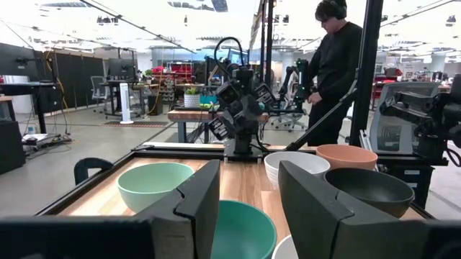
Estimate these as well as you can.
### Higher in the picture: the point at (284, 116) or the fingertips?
The point at (284, 116).

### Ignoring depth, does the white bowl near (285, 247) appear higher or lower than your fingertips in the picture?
Lower.

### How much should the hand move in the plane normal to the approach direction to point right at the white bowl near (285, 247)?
Right: 5.3 centimetres and down: 16.9 centimetres.

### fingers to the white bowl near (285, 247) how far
~21.3 centimetres.

